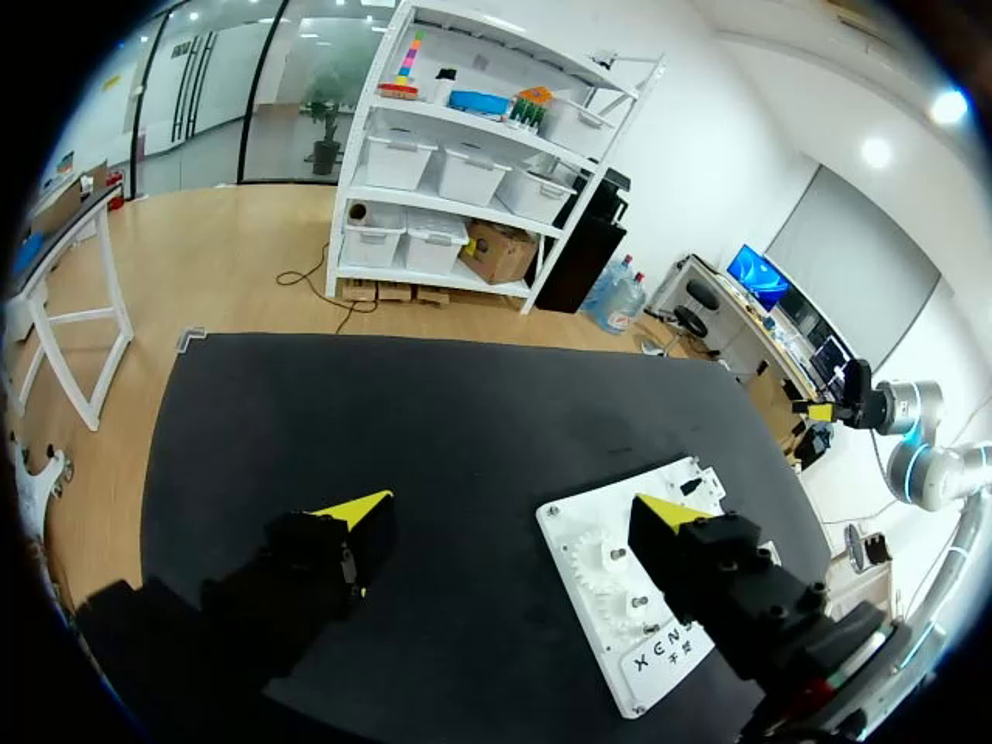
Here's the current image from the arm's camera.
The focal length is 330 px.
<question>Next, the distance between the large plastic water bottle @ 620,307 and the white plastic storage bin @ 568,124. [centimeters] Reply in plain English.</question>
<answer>Approximately 121.1 cm.</answer>
